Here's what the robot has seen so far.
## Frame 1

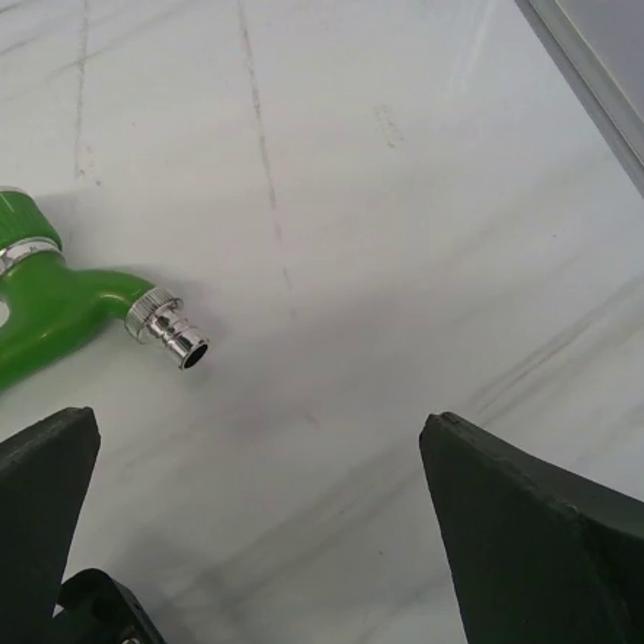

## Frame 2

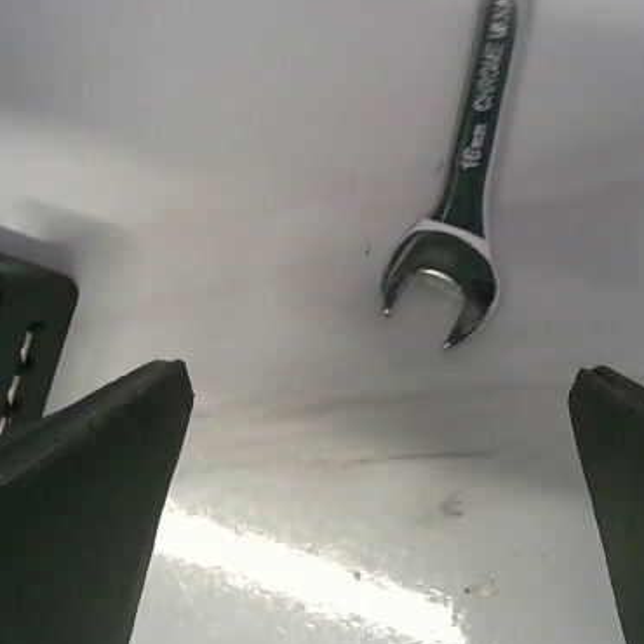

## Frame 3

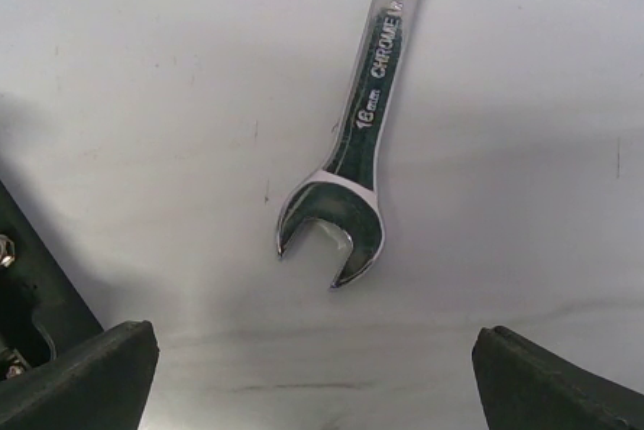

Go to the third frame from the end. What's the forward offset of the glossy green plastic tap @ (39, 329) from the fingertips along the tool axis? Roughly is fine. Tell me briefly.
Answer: The glossy green plastic tap @ (39, 329) is 0.06m ahead.
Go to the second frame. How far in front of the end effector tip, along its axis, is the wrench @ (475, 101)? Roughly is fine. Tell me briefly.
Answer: Roughly 0.08m ahead of the tips.
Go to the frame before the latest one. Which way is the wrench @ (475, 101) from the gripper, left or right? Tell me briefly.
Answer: Hmm, right.
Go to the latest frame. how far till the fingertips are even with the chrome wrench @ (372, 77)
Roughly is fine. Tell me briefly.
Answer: 0.08m in the pointing direction.
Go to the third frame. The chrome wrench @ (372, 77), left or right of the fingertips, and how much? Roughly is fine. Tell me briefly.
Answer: Probably 0.02m right.
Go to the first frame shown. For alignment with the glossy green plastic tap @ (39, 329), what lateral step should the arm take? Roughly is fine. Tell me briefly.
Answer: Estimate: 0.08m left.
